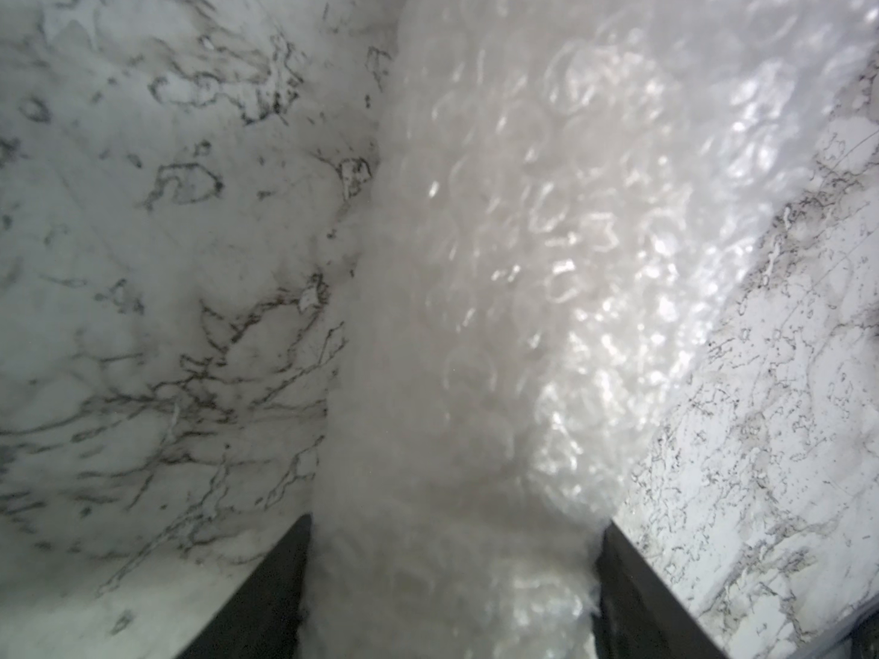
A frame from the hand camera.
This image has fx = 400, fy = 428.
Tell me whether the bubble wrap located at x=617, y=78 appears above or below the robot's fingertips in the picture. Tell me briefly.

In the picture, the bubble wrap located at x=617, y=78 is above the robot's fingertips.

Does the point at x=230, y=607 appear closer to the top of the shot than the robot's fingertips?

No.

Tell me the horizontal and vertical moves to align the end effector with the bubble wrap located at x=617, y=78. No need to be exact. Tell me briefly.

Approximately 2 cm right and 9 cm up.

